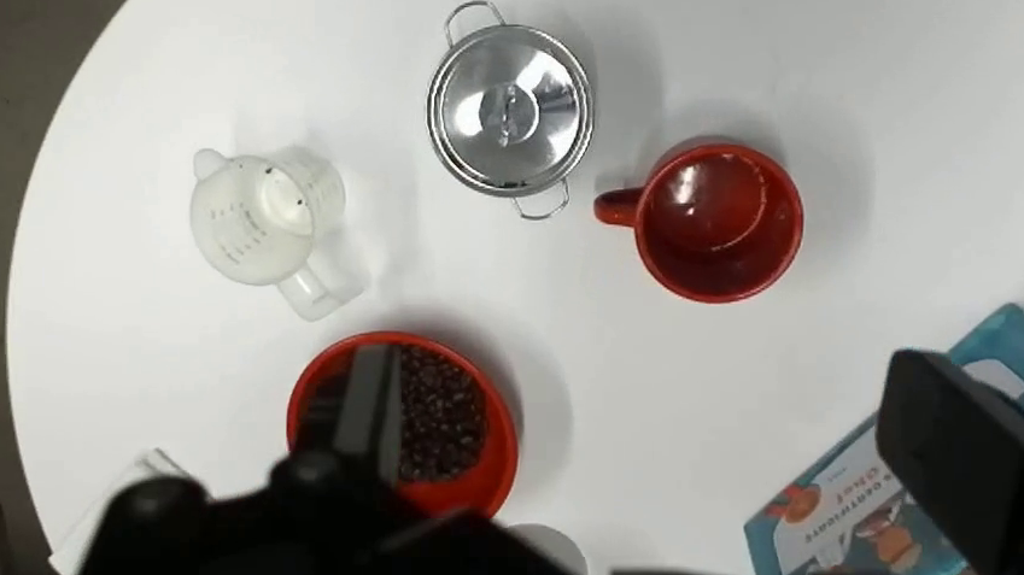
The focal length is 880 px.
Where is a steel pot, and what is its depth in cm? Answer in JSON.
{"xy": [509, 98], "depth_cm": 51.5}
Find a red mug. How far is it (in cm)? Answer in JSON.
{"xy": [713, 215], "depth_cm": 56.9}
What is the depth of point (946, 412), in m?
0.141
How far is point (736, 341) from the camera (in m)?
0.598
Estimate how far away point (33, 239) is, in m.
0.690
